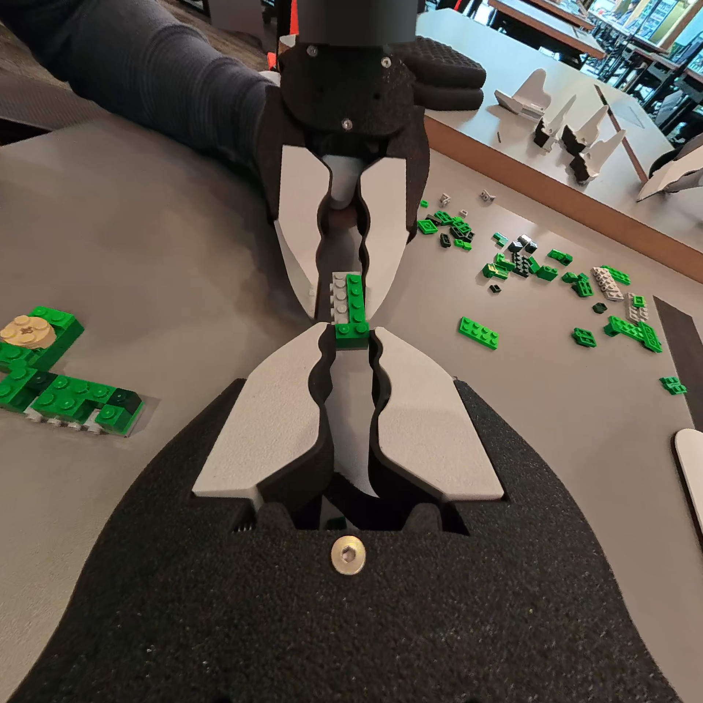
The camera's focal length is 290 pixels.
At what distance from the camera does the spot at <167, 415> appear? [mm] Digits only. 146
Which would the camera see as farther away: the spot at <412, 602> or the spot at <38, 247>? spot at <38, 247>
Find the depth of the spot at <553, 488>. [mm] Digits only. 64
Camera-to-spot at <205, 372> range? [mm] Digits only. 163
Which is closer to where the photo was taken from, the spot at <151, 86> or the spot at <115, 257>? spot at <115, 257>
Calculate the distance from the spot at <167, 415> to the spot at <115, 257>. [mm] Digits only. 116
In three-dimensional space, how far apart are the spot at <205, 372> and the spot at <38, 247>? [mm] Digits only. 130
